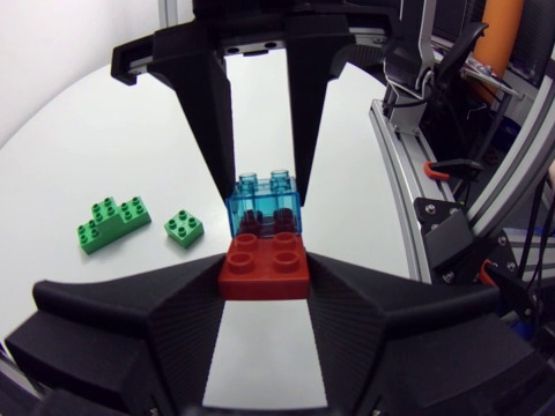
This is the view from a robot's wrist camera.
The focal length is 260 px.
Operator: Of the statements the blue brick at (263,206) is nearer or the small green brick at (182,227) is nearer, regarding closeness to the lens, which one is an error?
Robot: the small green brick is nearer
Operator: Is `depth(the blue brick at (263,206)) - depth(the small green brick at (182,227))` negative or positive?
Robot: negative
Operator: In a copy of this image mirrored left-to-right, is the red brick at (266,265) to the right or left of the small green brick at (182,227)?
Robot: left
Operator: Reading the image from its right edge, does the small green brick at (182,227) come later than the red brick at (266,265)?
Robot: yes
